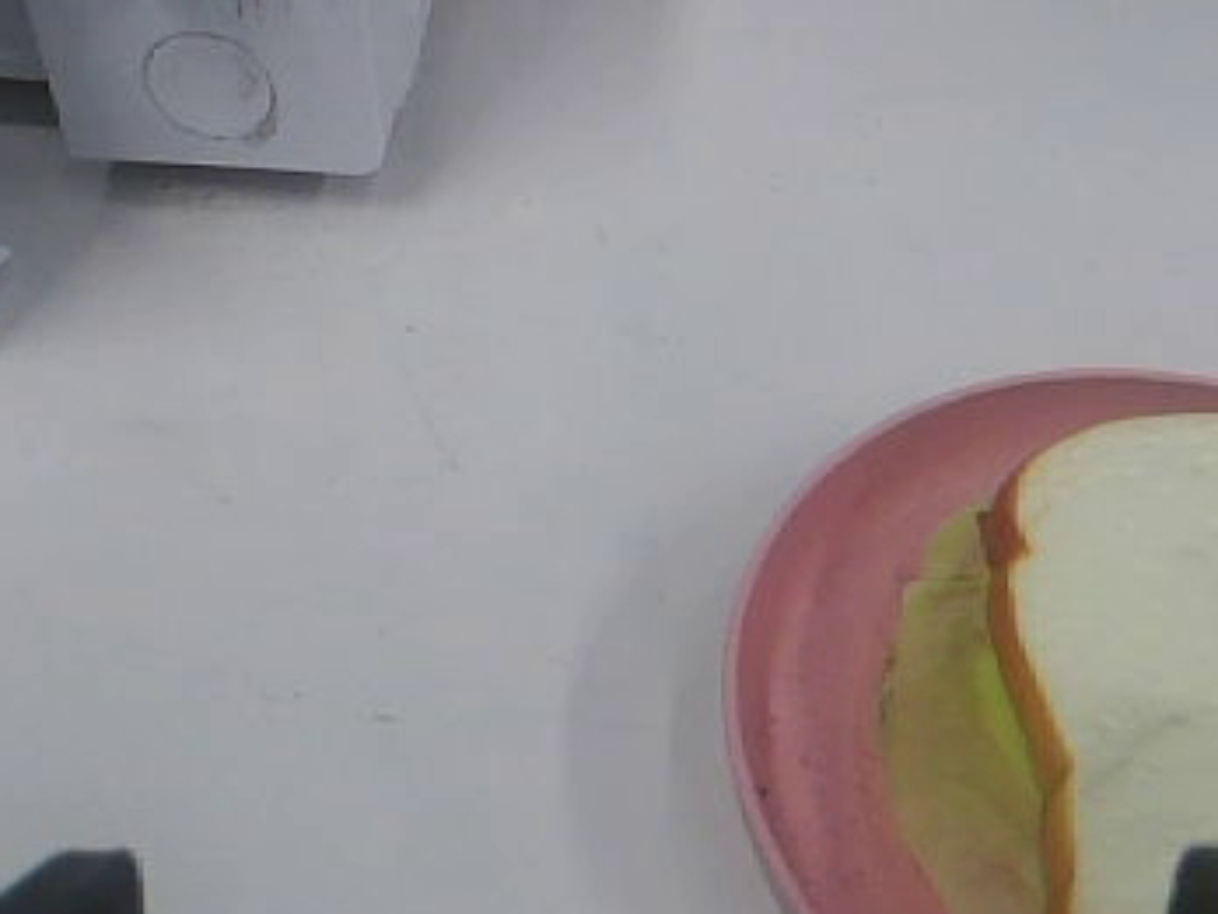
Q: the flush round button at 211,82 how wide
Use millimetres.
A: 36 mm.
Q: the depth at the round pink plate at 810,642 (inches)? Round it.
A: 17 in.
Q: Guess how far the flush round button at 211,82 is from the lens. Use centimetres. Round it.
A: 49 cm.
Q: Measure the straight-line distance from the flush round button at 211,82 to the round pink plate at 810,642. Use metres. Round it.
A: 0.23 m.
